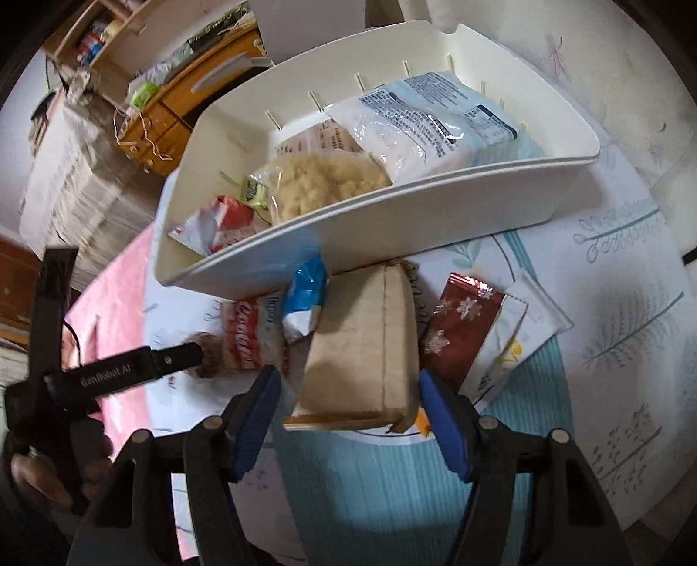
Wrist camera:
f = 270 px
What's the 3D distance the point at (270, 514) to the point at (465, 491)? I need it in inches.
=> 6.7
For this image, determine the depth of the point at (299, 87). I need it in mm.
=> 236
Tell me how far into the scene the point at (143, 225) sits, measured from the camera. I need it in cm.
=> 114.1
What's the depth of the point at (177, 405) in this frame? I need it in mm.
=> 244
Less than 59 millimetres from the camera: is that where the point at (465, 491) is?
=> No.
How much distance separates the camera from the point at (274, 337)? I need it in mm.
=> 200
